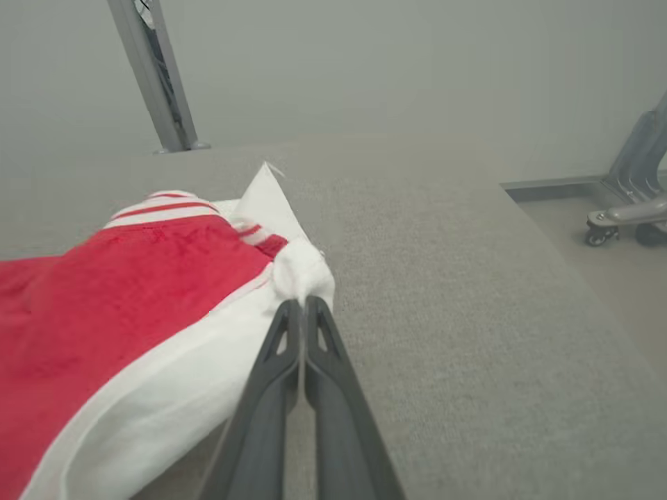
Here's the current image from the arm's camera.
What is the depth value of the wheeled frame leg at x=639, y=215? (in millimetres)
797 mm, roughly.
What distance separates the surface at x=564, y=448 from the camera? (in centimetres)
17.2 cm or so.
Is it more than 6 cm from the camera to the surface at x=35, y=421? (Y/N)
Y
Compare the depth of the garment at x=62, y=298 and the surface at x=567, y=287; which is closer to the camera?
The garment at x=62, y=298 is nearer the lens.
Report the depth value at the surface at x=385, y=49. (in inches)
The surface at x=385, y=49 sits about 24.1 in away.
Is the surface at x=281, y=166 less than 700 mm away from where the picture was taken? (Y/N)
Y
